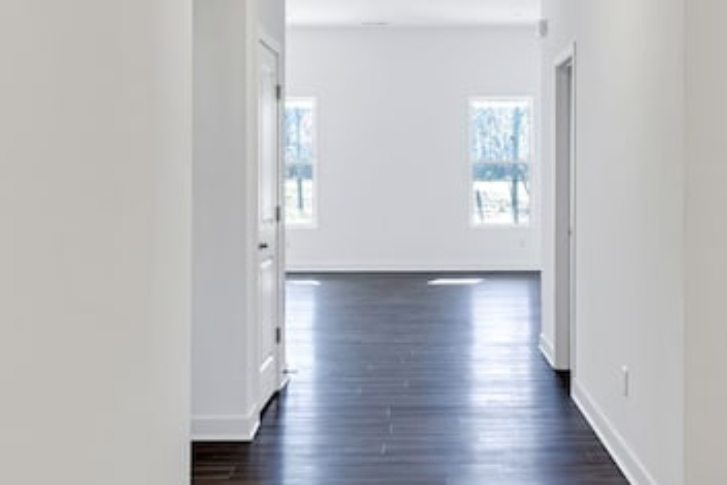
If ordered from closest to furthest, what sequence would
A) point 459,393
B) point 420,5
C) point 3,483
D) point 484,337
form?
point 3,483 < point 459,393 < point 484,337 < point 420,5

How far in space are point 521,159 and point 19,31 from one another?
10333 mm

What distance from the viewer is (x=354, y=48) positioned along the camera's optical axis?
464 inches

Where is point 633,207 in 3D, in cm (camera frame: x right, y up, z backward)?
(113, 15, -392)

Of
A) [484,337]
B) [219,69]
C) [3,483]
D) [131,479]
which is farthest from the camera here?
[484,337]

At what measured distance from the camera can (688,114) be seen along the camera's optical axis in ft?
10.3

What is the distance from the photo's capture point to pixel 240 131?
4678 mm

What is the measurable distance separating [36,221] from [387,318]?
6.44 metres

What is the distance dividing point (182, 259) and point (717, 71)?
1.96m

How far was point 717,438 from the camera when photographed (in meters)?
3.21

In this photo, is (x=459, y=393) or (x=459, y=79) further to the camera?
(x=459, y=79)

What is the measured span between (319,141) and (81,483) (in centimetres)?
966

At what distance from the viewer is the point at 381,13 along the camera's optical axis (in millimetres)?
10574

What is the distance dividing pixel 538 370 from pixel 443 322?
1967 mm

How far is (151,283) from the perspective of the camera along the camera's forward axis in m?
3.03

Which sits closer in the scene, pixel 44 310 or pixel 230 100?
pixel 44 310

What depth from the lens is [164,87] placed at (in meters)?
3.13

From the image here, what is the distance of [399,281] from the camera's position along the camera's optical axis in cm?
1105

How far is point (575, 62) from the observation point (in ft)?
17.5

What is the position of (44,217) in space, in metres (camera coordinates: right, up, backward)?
(-0.69, 0.06, -2.14)

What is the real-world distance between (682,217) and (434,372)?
3.22 meters

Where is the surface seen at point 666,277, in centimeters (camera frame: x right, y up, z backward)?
(110, -13, -340)

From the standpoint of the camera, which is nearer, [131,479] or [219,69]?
[131,479]
